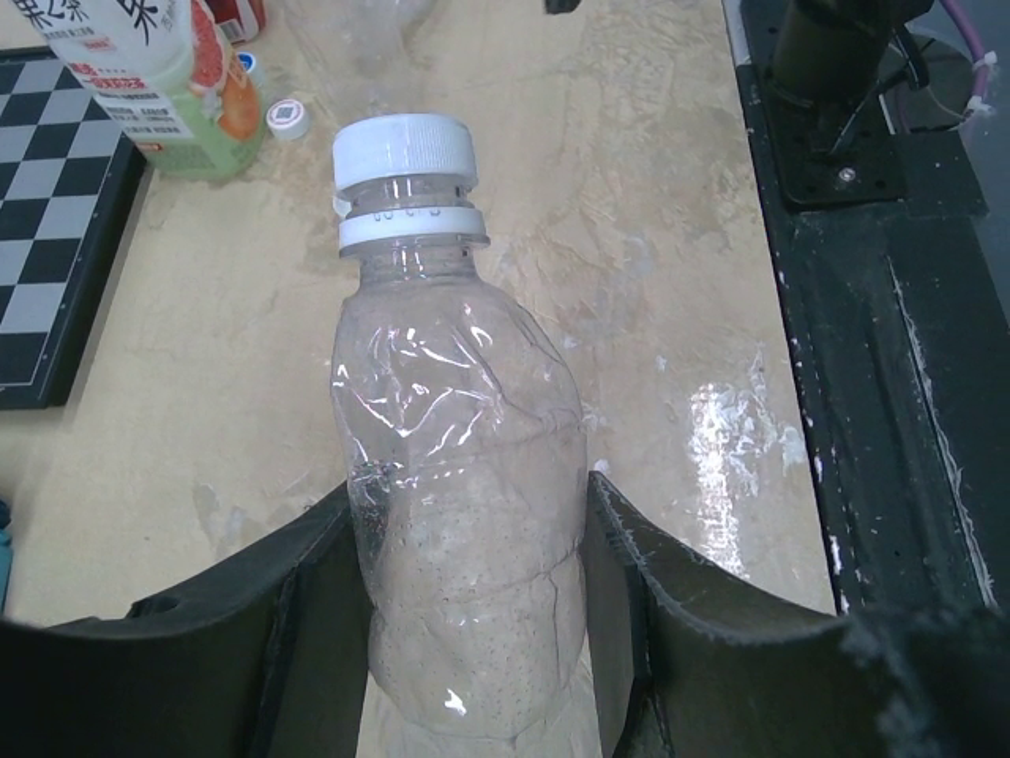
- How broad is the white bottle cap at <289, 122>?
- 3.0 centimetres
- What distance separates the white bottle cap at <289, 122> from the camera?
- 44.4 centimetres
